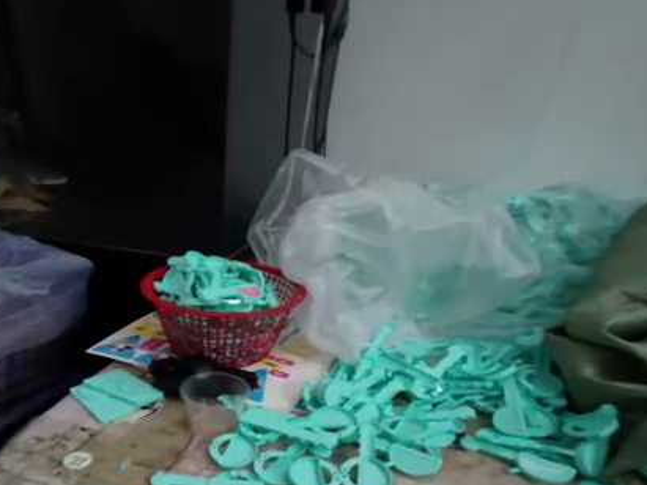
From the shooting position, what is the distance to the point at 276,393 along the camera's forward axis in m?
0.516

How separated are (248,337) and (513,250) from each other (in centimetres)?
37.0

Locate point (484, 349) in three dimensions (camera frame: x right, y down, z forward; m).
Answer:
(0.194, 0.174, 0.619)

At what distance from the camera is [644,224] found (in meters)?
0.804

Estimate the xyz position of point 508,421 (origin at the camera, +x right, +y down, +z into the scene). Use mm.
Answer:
(190, 240, 499)

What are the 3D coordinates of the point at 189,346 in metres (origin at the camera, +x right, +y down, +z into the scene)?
(-0.150, 0.153, 0.530)

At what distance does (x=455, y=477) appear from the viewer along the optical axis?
1.399ft

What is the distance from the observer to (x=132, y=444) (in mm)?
404

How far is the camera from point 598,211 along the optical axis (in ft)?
3.100

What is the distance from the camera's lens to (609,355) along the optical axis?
1.683 ft

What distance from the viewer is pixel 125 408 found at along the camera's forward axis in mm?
457

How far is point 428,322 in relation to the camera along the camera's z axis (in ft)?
2.349

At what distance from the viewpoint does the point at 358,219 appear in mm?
581

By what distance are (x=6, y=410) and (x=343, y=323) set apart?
25.05 inches
